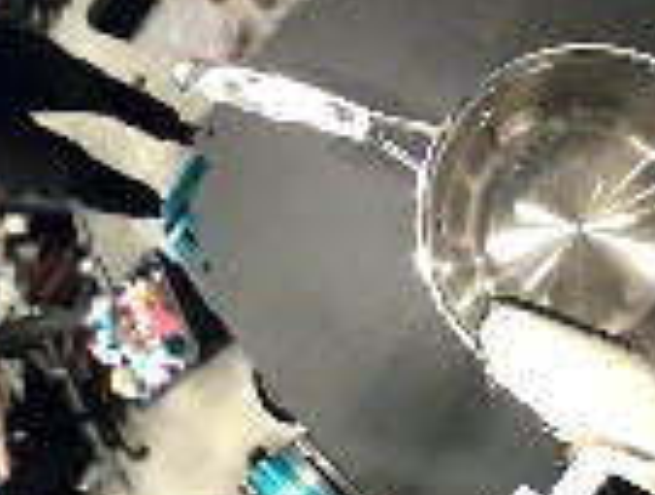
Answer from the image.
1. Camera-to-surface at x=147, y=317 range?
I'd say 133.1 centimeters.
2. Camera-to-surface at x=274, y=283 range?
I'd estimate 33.8 centimeters.
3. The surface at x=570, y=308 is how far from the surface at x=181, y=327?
The distance is about 123.4 centimeters.
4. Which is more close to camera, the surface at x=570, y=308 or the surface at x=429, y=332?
The closer one is the surface at x=570, y=308.
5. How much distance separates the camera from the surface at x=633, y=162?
17.8 centimeters from the camera.
